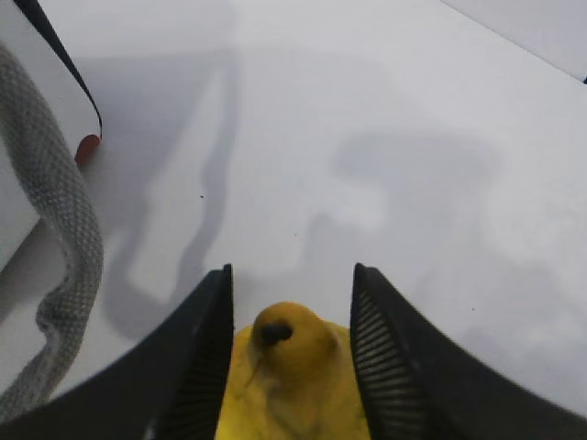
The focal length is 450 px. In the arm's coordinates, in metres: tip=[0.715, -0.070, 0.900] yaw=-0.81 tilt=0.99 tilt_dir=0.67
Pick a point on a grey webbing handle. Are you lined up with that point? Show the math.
Grey webbing handle: pixel (46, 170)
Where the gripper would land if lowered straight down: (289, 302)
Offset right in the image ≈ -0.070 m
Offset up in the image ≈ 0.036 m
Image right, in the arm's axes = (cos(yaw), sin(yaw)) = (cos(-0.81), sin(-0.81)) = (0.689, -0.724)
Image up, in the arm's axes = (-sin(yaw), cos(yaw)) = (0.724, 0.689)
Move = offset right × image right + offset up × image up = -0.070 × (0.689, -0.724) + 0.036 × (0.724, 0.689) = (-0.022, 0.075) m
Target = tip + move = (0.715, -0.070) + (-0.022, 0.075) = (0.693, 0.005) m
Length of the move = √((-0.022)² + 0.075²) = 0.078 m
Lined up (within 0.02 m)? 0.078 ≥ 0.02, so no
